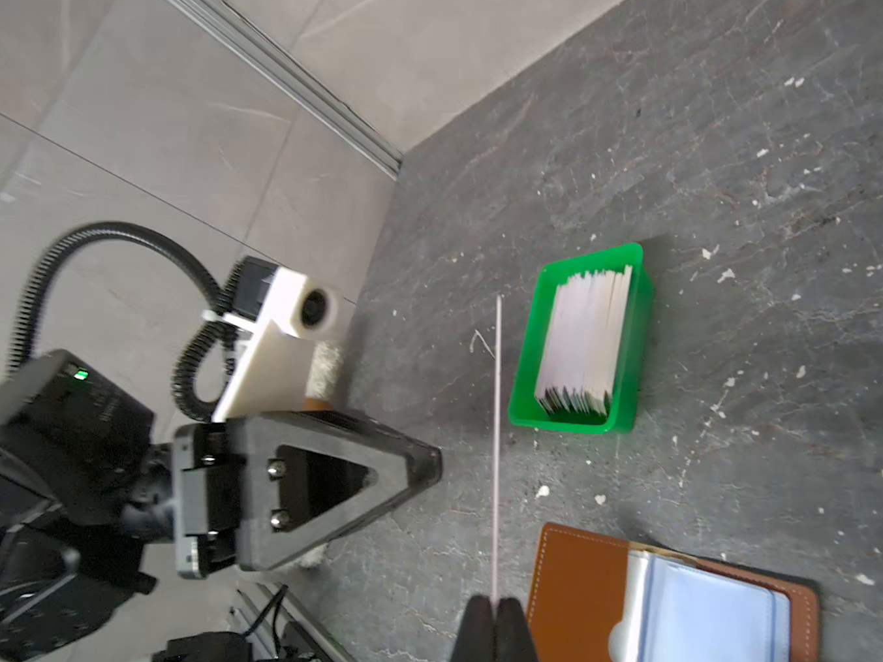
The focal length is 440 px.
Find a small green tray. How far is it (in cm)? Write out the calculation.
Pixel: (623, 256)
Endpoints: (526, 327), (643, 344)
Apparent size = √((643 - 526)² + (344 - 327)²) = 118 px
Physical size ≈ 9.4 cm
Distance = focal length · physical size / apparent size = 440 · 9.4 / 118 = 35.1 cm
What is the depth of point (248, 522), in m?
0.200
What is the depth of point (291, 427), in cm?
20.4
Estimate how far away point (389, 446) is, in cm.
20.3
